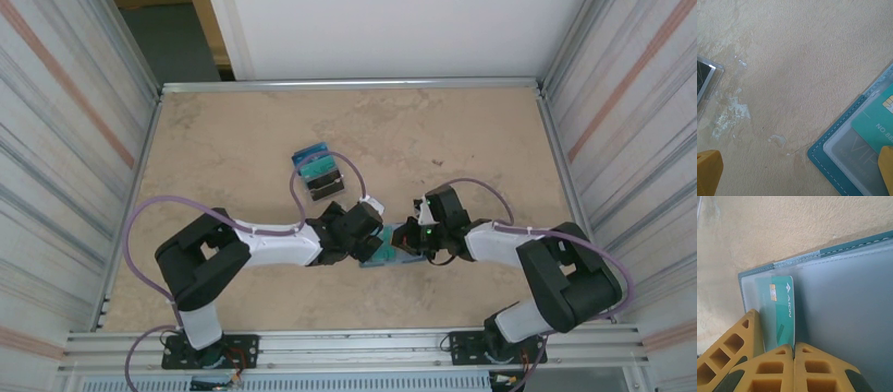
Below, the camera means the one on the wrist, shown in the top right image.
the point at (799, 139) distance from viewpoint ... 12 cm
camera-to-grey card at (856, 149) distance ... 10 cm
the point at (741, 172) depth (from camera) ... 13 cm
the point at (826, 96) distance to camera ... 12 cm
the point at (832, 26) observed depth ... 13 cm
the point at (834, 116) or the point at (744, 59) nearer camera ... the point at (834, 116)
